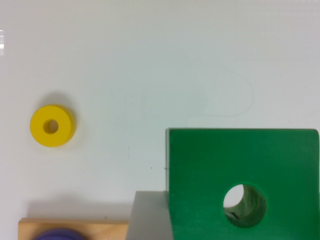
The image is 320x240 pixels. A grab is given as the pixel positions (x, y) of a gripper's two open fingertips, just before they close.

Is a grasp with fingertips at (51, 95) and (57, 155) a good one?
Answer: Yes

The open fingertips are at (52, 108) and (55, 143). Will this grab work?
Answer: No

